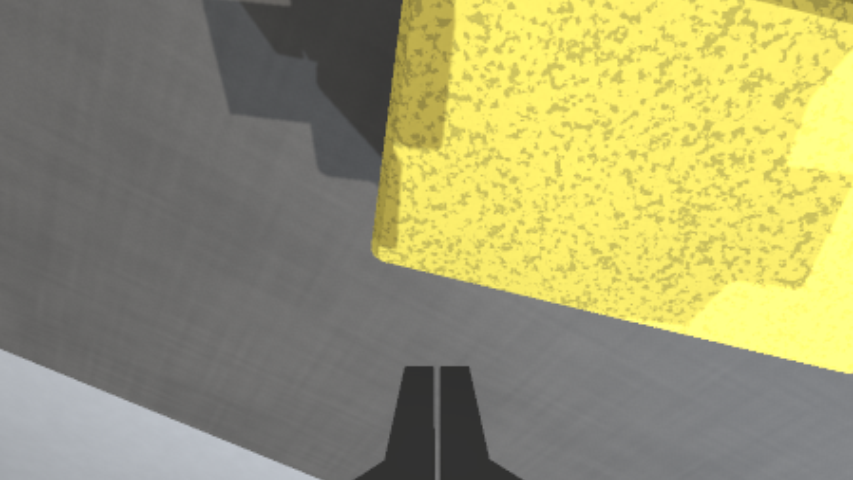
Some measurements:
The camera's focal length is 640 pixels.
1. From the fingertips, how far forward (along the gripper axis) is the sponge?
14 mm
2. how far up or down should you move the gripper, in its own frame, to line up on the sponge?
up 47 mm
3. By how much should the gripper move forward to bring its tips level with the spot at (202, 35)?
60 mm
